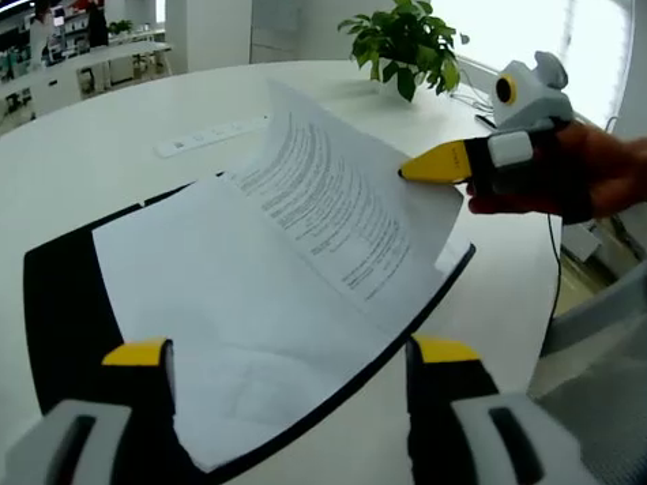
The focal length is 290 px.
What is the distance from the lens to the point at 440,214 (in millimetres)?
205

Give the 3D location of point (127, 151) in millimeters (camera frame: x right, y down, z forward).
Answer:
(-343, -153, 400)

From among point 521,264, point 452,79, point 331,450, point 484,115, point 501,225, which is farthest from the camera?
point 484,115

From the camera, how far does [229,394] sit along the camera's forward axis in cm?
18.4

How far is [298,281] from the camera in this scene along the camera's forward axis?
26.5 cm

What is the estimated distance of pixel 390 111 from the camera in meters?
0.715

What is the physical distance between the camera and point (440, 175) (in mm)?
180

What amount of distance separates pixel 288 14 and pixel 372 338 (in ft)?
11.251

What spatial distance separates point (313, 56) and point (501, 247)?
3.052 meters

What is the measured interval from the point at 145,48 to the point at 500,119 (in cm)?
257.2

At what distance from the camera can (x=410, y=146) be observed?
21.70 inches

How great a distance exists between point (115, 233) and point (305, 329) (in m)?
0.241

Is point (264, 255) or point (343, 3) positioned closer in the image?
point (264, 255)

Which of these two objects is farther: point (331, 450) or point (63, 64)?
point (63, 64)

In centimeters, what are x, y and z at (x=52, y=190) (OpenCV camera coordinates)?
(-42.8, -7.0, 29.9)

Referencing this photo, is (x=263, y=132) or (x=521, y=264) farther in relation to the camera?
(x=263, y=132)

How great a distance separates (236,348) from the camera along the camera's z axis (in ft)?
0.692

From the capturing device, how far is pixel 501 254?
349 mm

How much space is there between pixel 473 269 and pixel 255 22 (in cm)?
379.8

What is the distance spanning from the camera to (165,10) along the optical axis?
187.7cm

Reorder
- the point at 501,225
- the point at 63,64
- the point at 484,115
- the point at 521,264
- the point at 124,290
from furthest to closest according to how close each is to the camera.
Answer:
the point at 63,64 → the point at 484,115 → the point at 501,225 → the point at 521,264 → the point at 124,290

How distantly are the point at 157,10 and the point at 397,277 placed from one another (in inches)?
295.51

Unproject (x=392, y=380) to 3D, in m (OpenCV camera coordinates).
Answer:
(0.060, 0.116, 0.216)
